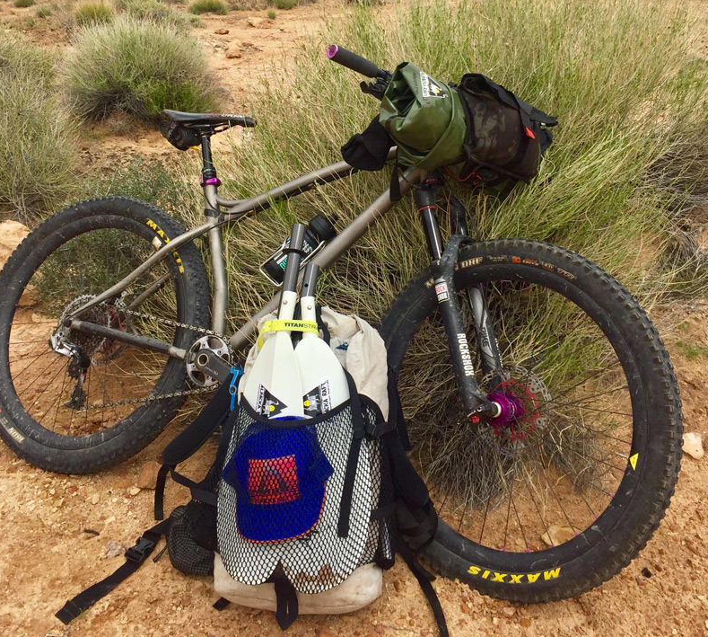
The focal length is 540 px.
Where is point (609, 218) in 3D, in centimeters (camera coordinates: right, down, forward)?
(112, -44, 237)

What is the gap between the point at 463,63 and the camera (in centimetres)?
274

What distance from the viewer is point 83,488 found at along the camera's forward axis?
2.27 metres

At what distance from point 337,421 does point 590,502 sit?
1193 millimetres

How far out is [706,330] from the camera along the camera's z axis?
2.79 metres

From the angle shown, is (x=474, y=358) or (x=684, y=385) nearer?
(x=474, y=358)

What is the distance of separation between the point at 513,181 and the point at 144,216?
162 cm

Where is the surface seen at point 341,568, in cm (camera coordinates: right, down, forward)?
(-4, 72, 153)

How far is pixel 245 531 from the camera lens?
154 cm

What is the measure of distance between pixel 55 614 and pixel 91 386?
129 cm

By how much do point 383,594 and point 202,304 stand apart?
4.41 feet

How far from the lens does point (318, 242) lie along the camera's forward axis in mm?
2159

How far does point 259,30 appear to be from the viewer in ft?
32.6

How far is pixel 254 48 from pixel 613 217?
770cm

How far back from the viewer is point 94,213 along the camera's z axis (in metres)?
2.54

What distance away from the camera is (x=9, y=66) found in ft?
20.0

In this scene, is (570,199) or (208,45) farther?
(208,45)

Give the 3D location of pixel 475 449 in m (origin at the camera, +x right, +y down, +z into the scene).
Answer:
(0.49, 0.53, 2.16)

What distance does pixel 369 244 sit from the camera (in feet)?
7.91

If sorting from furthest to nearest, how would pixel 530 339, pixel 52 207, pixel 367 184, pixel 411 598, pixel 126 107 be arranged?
pixel 126 107
pixel 52 207
pixel 367 184
pixel 530 339
pixel 411 598

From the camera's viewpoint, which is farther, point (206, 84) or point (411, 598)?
point (206, 84)

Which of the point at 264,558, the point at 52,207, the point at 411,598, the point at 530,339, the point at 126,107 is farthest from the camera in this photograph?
the point at 126,107

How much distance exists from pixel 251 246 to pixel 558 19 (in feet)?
7.18
